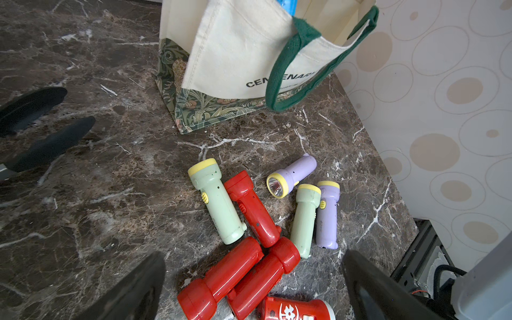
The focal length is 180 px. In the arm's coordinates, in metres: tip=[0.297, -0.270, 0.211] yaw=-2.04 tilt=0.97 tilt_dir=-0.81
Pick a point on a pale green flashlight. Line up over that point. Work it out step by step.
Pale green flashlight: pixel (217, 205)
Where the gripper would land: (193, 252)
Offset right in the picture ≈ 0.020 m
Offset up in the picture ≈ 0.058 m
Picture right, in the arm's axes = (cos(yaw), sin(yaw)) = (cos(-2.04), sin(-2.04)) = (-0.452, -0.892)
Picture up, in the arm's axes = (-sin(yaw), cos(yaw)) = (0.892, -0.452)
Move = offset right × picture right + offset up × picture up = 0.020 × (-0.452, -0.892) + 0.058 × (0.892, -0.452) = (0.043, -0.044) m
New position = tip + move = (0.297, -0.270) + (0.043, -0.044) = (0.340, -0.314) m
Length of the move = √(0.043² + (-0.044)²) = 0.062 m
Lined up before the move (within 0.02 m)? 0.062 ≥ 0.02, so no
